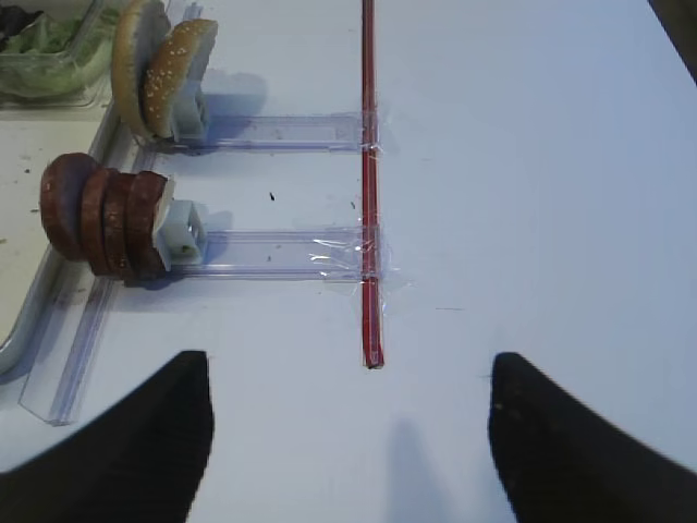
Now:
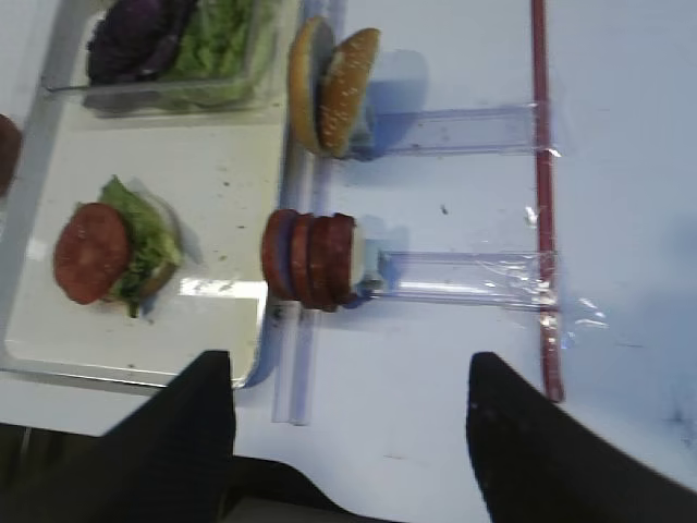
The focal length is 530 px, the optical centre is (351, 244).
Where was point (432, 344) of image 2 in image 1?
[247, 320]
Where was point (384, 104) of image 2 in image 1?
[221, 110]
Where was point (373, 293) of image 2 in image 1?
[184, 270]
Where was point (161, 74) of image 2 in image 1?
out of view
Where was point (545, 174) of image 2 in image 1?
[370, 166]
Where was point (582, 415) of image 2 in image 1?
[405, 381]
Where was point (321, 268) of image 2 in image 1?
[119, 214]
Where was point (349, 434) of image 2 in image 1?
hidden
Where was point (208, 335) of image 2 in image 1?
out of view
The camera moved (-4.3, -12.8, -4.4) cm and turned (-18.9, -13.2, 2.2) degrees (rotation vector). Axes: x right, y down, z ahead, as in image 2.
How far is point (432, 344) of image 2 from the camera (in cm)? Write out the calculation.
Same point in image 1: (247, 320)
Lens distortion: small
Without the rotation = (247, 320) rotated by (18.9, 13.2, -2.2) degrees = (371, 145)
Shift in y = 145 − 344 = -199 px
Pixels from centre = 145 − 244 = -99 px
Depth = (focal length × move down − pixels from centre × move ahead) / shift = (530 × (-12.8) − (-99) × (-4.4)) / (-199) = (-6784 − 435.6) / (-199) = -7219.6 / (-199) = 36.3 cm
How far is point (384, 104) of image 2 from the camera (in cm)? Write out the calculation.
Same point in image 1: (221, 110)
Lens distortion: small
Without the rotation = (221, 110) rotated by (18.9, 13.2, -2.2) degrees = (328, -90)
Shift in y = -90 − 104 = -194 px
Pixels from centre = -90 − 244 = -334 px
Depth = (focal length × move down − pixels from centre × move ahead) / shift = (530 × (-12.8) − (-334) × (-4.4)) / (-194) = (-6784 − 1469.6) / (-194) = -8253.6 / (-194) = 42.5 cm
